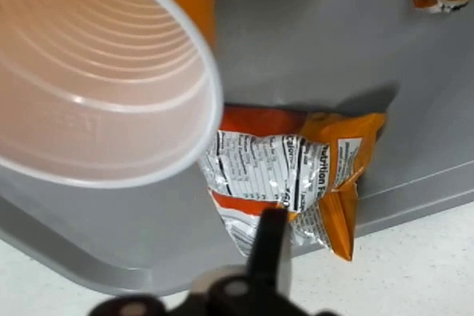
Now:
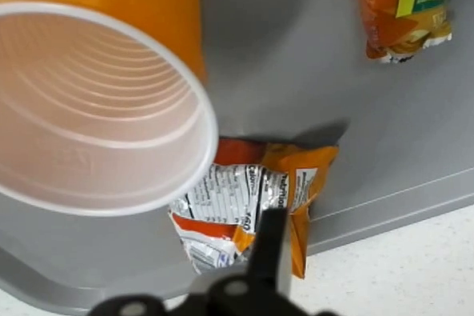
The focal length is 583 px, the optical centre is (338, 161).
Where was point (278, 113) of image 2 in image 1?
[319, 78]
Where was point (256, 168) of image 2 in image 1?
[294, 139]
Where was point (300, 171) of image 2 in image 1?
[343, 142]
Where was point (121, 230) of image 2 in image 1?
[163, 208]
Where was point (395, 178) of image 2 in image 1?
[453, 150]
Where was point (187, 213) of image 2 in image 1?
[224, 189]
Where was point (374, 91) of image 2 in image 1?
[426, 50]
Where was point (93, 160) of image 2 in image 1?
[99, 126]
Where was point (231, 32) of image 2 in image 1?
out of view
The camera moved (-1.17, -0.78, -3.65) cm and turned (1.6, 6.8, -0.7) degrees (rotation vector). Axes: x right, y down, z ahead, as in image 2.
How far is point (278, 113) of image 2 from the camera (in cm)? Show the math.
Match in image 1: (319, 78)
Lens distortion: small
Corrected for the turn = (319, 78) rotated by (-1.6, -6.8, 0.7) degrees = (250, 93)
Disparity in x = 250 - 278 = -28 px
Pixels from centre = 250 - 338 = -88 px
Depth = (focal length * move right - pixels from centre * move ahead) / disparity = (583 * (-1.17) - (-88) * (-3.65)) / (-28) = (-682.11 - 321.2) / (-28) = -1003.31 / (-28) = 35.8 cm
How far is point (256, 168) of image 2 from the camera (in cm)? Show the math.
Match in image 1: (294, 139)
Lens distortion: small
Corrected for the turn = (294, 139) rotated by (-1.6, -6.8, 0.7) degrees = (224, 154)
Disparity in x = 224 - 256 = -32 px
Pixels from centre = 224 - 338 = -114 px
Depth = (focal length * move right - pixels from centre * move ahead) / disparity = (583 * (-1.17) - (-114) * (-3.65)) / (-32) = (-682.11 - 416.1) / (-32) = -1098.21 / (-32) = 34.3 cm
